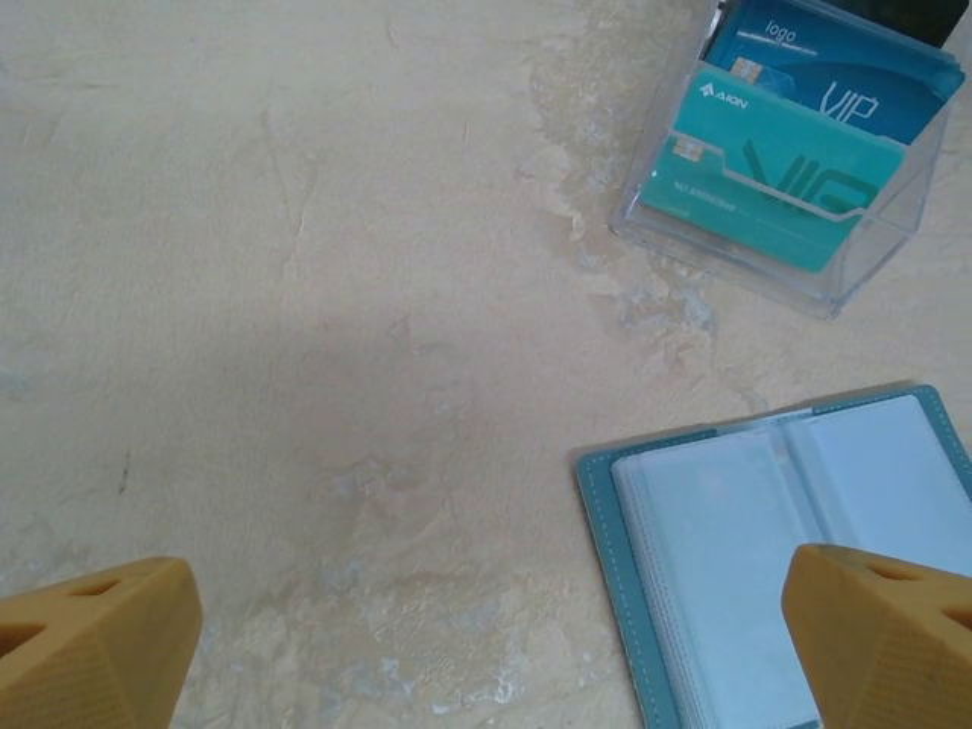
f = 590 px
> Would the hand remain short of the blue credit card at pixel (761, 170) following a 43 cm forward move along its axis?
no
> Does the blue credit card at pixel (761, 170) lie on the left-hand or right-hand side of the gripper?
Confirmed: right.
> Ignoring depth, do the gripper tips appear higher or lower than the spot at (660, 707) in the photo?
In the photo, the gripper tips appear higher than the spot at (660, 707).
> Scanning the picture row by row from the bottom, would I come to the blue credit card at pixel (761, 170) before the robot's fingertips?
No.
